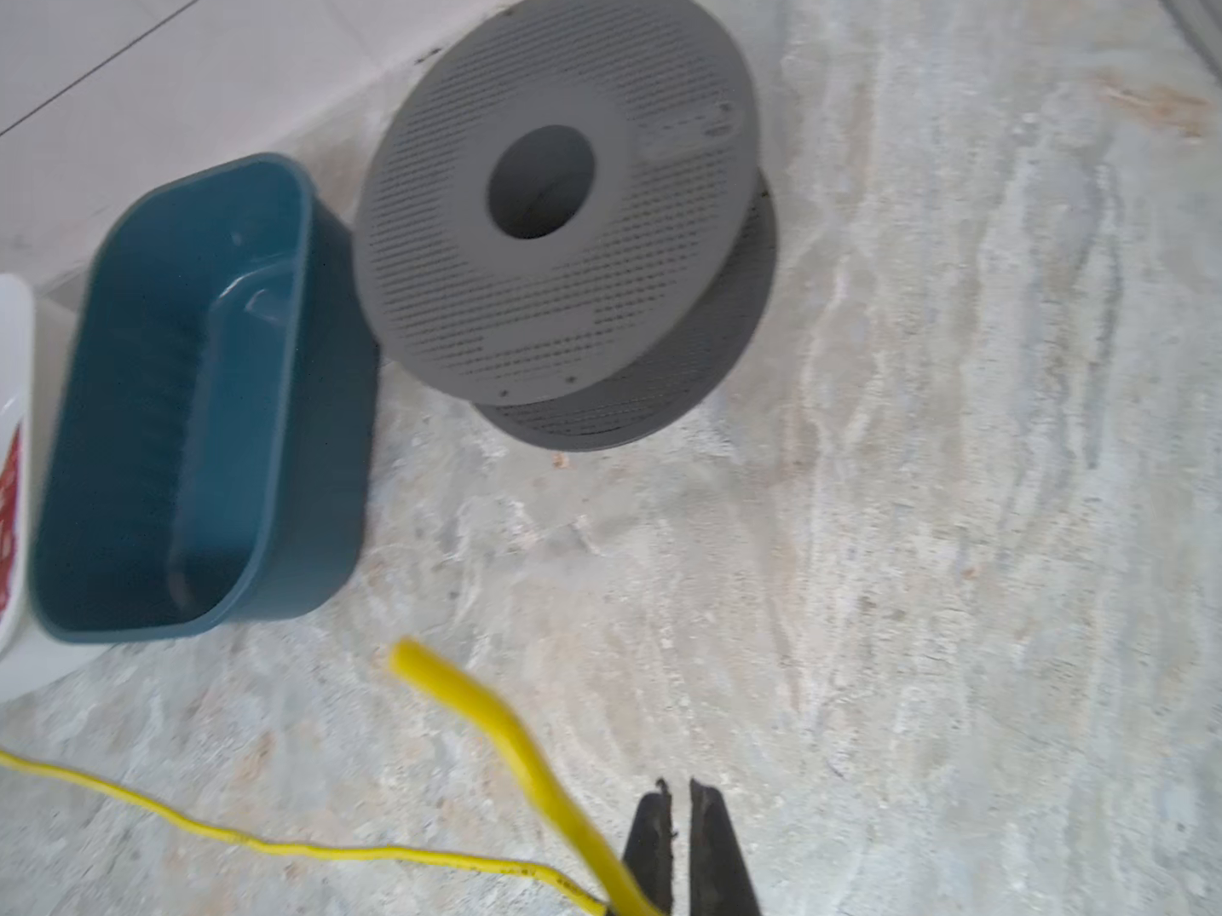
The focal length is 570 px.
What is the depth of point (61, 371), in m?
0.353
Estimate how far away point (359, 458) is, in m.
0.316
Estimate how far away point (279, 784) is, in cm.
30.8
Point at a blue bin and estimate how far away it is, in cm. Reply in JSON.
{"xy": [205, 491], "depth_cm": 36.4}
